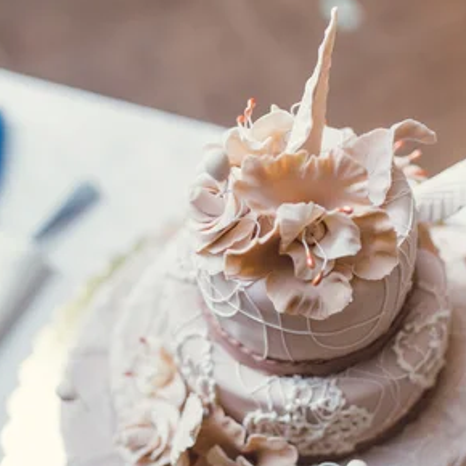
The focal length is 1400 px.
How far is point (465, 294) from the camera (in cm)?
102.1
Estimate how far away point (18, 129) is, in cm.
128.6
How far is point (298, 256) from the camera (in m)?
0.815
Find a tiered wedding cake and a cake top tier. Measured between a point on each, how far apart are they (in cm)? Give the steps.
Tiered wedding cake: pixel (306, 407), depth ≈ 88.6 cm
Cake top tier: pixel (317, 225), depth ≈ 82.2 cm
Offset across the image ≈ 11.0 cm
Depth offset = 88.6 - 82.2 = 6.4 cm
Straight-line distance = √(offset across the image² + depth offset²) = √(11.0² + 6.4²) = 12.7 cm
